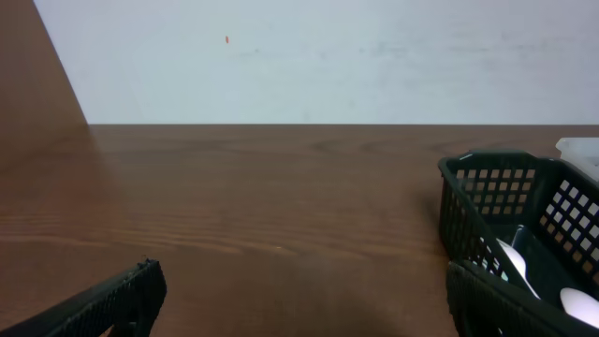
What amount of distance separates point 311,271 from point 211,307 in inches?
3.93

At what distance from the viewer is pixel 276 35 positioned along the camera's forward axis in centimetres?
54.5

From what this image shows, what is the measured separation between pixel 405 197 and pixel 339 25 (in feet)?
1.056

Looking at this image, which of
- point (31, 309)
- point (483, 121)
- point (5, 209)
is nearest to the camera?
point (31, 309)

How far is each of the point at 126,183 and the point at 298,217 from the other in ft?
0.916

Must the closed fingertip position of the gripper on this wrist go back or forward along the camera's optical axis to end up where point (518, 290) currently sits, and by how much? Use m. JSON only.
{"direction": "back", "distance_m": 0.026}

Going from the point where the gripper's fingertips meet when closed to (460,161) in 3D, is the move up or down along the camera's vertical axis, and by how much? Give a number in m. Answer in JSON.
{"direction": "up", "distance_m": 0.042}

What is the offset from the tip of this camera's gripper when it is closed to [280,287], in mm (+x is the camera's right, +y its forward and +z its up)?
(-19, 194, -79)

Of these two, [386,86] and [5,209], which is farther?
[386,86]

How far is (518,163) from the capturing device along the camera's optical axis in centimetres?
31.1

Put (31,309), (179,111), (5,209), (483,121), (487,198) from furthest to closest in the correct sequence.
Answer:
(179,111), (483,121), (5,209), (487,198), (31,309)

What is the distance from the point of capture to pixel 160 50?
0.579 m

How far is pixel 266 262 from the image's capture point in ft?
1.042

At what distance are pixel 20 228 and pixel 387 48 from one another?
60.5 centimetres

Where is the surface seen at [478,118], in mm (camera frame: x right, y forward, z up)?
(345, 588, 99)

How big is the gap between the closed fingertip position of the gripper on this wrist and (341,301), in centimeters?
20.2

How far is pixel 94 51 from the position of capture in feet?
1.943

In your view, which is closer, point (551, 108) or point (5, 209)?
point (5, 209)

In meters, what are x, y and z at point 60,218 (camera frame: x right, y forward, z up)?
(-0.316, 0.394, -0.064)

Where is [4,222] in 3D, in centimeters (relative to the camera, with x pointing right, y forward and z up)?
(-38.6, 39.1, -6.9)

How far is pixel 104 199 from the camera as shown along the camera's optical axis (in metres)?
0.425

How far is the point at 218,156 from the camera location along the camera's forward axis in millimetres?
522

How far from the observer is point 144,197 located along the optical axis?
426 mm

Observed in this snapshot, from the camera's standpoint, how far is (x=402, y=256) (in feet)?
1.040

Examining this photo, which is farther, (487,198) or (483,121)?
(483,121)

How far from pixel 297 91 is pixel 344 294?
0.416 meters

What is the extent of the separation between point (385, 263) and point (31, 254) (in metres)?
0.391
